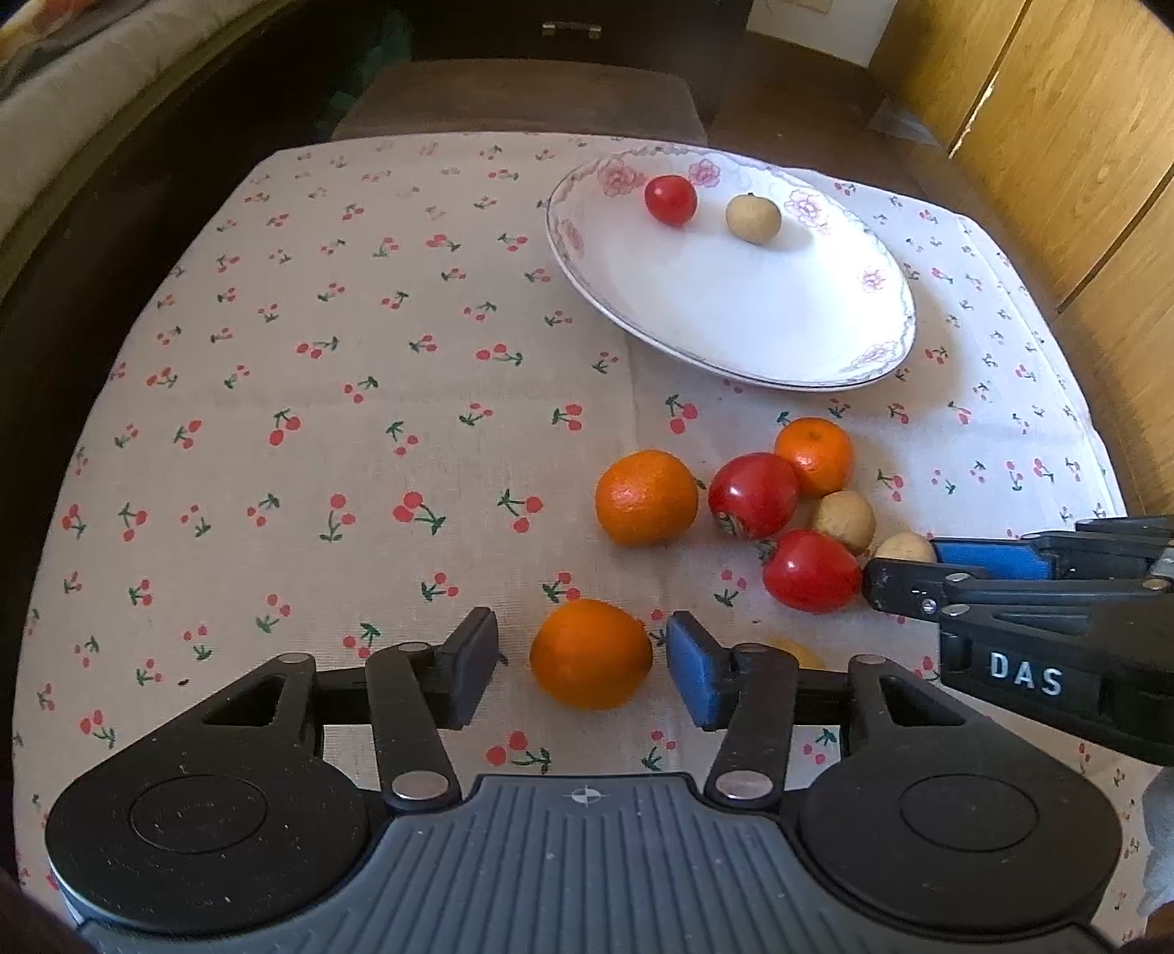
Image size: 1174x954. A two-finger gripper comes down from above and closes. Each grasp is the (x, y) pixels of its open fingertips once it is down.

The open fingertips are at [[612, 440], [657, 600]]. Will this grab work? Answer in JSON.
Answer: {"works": true}

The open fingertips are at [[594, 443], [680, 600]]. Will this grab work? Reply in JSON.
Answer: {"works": true}

